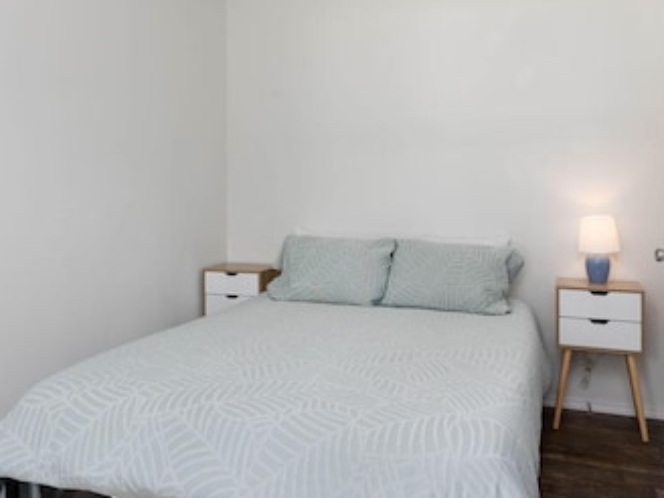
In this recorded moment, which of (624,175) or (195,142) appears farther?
(195,142)

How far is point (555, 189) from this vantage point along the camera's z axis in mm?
3021

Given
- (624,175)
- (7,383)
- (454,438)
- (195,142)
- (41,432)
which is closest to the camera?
(454,438)

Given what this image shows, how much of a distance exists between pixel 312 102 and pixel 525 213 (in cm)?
147

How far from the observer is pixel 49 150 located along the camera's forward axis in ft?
8.04

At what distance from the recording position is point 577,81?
292 cm

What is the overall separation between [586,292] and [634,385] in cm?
51

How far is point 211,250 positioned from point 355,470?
7.97 ft

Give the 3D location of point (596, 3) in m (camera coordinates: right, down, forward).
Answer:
(1.42, -1.33, 2.84)

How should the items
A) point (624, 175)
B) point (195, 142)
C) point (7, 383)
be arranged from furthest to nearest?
point (195, 142) > point (624, 175) > point (7, 383)

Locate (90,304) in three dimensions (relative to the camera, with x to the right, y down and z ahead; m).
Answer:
(-1.13, 0.24, 2.71)

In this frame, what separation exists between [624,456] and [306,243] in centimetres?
184

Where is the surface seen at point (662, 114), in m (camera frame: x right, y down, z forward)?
(1.72, -0.71, 2.80)

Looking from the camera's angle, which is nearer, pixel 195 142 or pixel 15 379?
pixel 15 379

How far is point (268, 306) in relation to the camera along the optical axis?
2896mm

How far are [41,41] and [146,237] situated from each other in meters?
1.12

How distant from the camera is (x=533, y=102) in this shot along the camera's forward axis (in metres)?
3.02

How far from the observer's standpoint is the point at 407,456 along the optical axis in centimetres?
140

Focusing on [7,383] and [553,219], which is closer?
[7,383]

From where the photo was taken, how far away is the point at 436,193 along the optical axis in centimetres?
327

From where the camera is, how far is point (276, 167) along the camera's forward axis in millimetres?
3645

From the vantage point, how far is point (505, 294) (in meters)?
2.83

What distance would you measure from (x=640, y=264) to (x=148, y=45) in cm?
287
